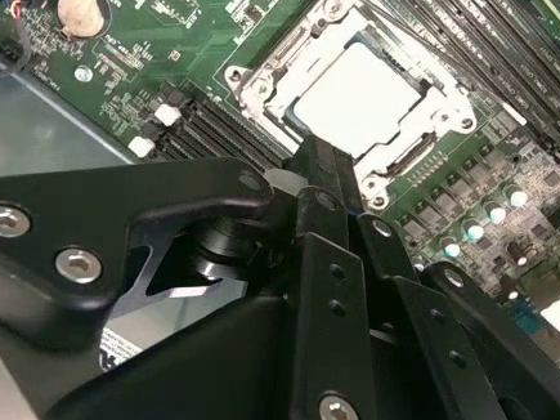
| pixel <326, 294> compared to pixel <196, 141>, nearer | pixel <326, 294> |
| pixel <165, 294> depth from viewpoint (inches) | 4.2 |
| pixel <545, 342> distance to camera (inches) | 10.8 |
